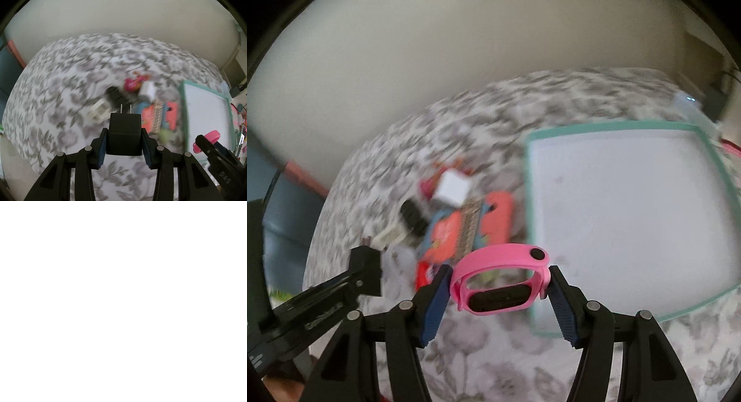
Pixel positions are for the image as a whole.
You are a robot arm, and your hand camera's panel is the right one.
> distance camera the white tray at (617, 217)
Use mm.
170
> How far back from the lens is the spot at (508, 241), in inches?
7.9
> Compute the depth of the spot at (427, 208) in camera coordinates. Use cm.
27.7
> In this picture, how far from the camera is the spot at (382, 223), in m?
0.310
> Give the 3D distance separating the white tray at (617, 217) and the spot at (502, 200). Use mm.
128
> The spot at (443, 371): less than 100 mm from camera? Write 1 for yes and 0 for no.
0
